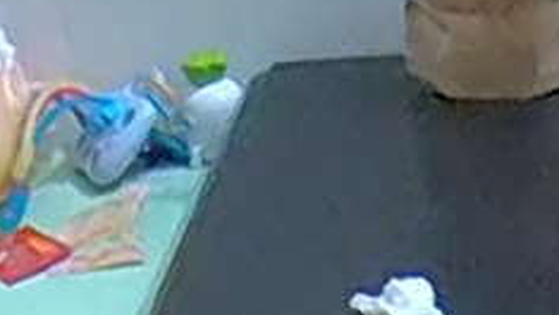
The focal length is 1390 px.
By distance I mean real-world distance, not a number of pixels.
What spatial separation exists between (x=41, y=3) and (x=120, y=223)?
321mm

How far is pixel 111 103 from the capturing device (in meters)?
1.013

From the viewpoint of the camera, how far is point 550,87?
93.9 cm

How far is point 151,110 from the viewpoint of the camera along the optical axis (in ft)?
3.321

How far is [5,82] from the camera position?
98.6 centimetres

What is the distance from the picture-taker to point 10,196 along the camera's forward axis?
3.137 feet

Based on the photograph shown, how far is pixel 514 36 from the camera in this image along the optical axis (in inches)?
36.03

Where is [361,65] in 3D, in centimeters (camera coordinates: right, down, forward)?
(5.9, -6.6, 100.3)

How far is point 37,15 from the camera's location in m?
1.191

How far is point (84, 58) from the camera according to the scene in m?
1.180

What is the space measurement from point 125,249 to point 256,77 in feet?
0.749

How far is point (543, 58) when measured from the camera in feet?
3.029

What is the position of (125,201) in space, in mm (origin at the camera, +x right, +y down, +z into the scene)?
(-105, 30, 959)

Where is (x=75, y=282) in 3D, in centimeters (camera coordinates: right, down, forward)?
(-12.7, 7.8, 87.4)
